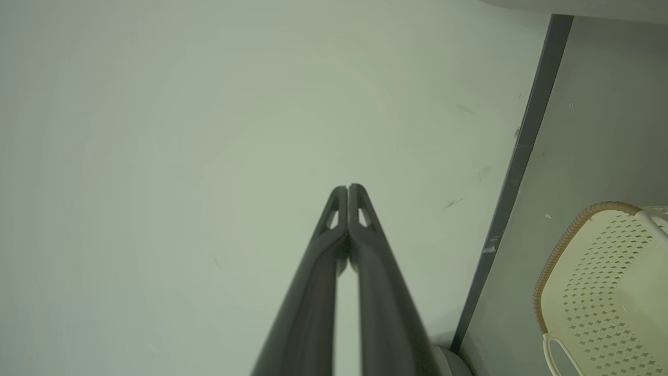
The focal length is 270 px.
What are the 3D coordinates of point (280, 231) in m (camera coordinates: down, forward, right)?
(0.111, 0.709, -0.136)

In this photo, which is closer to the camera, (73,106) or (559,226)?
(73,106)

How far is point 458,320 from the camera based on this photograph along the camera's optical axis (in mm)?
1078

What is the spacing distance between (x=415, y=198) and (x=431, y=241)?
177mm

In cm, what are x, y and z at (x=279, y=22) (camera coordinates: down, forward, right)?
(-26.2, 42.8, -8.5)

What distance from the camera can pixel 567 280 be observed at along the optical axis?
0.431 metres

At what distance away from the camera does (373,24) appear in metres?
0.442

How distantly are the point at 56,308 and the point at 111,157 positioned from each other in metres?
0.631

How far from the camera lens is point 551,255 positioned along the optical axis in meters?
0.406

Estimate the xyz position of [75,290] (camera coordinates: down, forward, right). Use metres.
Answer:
(0.284, 0.743, -0.719)

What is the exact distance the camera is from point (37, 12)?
374mm

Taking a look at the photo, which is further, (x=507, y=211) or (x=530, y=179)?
(x=507, y=211)

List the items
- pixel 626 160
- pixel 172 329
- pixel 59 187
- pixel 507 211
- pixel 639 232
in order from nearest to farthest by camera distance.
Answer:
1. pixel 639 232
2. pixel 626 160
3. pixel 59 187
4. pixel 507 211
5. pixel 172 329

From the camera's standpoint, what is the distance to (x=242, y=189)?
2.025 feet

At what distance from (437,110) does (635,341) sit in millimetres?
498

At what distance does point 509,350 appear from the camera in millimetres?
820

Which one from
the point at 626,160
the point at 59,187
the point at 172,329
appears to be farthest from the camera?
the point at 172,329

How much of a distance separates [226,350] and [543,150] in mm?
1196

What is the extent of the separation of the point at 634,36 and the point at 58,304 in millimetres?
1425

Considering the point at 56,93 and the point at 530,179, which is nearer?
the point at 56,93

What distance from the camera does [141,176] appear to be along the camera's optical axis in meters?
0.566

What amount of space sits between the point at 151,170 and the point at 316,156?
1.119ft

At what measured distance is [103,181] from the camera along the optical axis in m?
0.560
